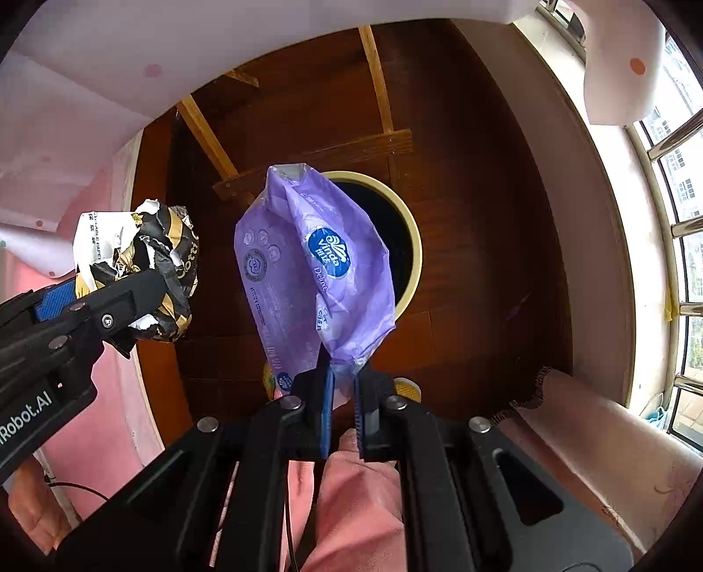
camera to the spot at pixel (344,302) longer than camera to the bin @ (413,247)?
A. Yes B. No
B
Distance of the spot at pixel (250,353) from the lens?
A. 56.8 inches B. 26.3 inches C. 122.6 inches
B
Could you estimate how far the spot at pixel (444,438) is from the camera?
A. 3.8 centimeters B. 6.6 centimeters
B
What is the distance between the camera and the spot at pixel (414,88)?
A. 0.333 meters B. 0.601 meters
B
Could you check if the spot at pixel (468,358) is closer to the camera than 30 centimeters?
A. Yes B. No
B
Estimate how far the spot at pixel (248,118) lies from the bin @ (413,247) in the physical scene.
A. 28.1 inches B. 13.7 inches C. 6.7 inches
A
